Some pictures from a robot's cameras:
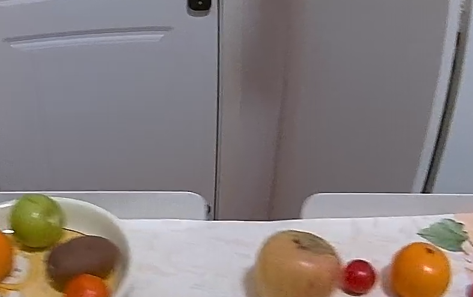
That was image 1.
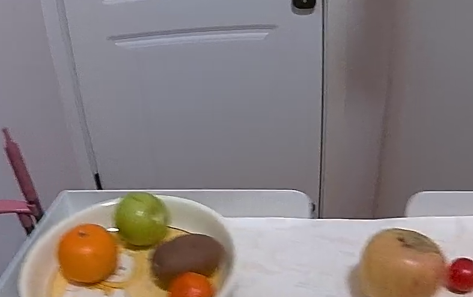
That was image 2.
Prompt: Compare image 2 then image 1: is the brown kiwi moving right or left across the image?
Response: left

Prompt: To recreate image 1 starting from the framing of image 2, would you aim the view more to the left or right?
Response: right

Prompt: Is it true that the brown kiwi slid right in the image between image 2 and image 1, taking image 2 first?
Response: no

